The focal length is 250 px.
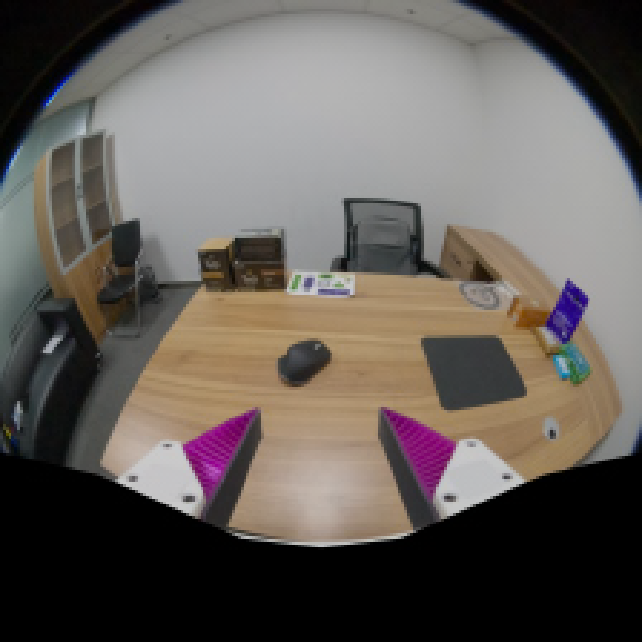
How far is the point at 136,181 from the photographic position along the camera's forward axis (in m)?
1.515

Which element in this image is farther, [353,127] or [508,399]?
[353,127]

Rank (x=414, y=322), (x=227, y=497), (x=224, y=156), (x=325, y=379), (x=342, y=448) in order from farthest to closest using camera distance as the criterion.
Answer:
(x=224, y=156)
(x=414, y=322)
(x=325, y=379)
(x=342, y=448)
(x=227, y=497)

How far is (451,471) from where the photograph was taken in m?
0.077

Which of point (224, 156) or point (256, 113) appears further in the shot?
point (224, 156)

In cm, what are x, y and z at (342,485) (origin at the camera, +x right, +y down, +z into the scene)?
(3.2, 24.9, 31.6)

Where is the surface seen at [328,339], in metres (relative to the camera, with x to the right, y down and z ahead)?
(0.015, 0.045, 0.574)

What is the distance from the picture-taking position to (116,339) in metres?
1.649

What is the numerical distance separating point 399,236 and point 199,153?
1.620 metres

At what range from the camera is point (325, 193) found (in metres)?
1.647

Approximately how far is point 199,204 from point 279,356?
1.799m

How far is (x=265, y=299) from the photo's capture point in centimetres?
70.2

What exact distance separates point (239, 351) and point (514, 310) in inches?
31.47

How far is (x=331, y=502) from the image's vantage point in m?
0.294

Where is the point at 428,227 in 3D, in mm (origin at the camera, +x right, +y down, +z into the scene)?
(829, -713, 1728)

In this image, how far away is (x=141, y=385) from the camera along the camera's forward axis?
0.440 m

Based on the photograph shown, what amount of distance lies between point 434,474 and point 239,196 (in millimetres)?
1998

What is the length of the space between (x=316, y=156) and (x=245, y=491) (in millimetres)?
1824

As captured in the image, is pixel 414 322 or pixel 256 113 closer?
pixel 414 322

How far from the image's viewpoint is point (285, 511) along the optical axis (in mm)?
280

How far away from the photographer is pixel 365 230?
110.2 cm

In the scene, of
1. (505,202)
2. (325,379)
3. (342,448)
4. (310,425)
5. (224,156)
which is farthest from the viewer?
(224,156)

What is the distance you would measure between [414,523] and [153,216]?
250.9cm
